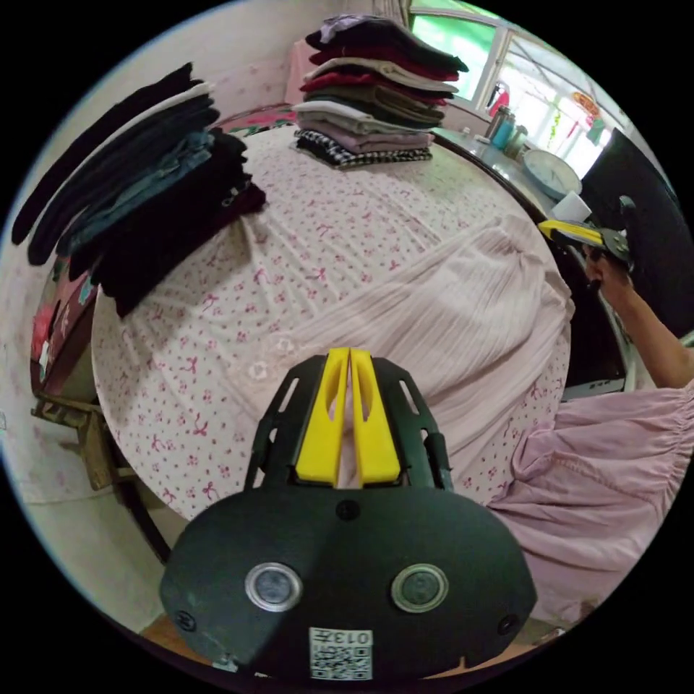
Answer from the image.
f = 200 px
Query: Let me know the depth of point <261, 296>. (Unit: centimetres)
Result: 27.5
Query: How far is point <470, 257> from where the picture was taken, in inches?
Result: 12.0
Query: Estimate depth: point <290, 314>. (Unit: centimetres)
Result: 27.0
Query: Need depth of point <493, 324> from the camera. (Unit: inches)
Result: 9.9
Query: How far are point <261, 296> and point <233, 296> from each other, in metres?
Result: 0.047
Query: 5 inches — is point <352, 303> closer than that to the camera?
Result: no
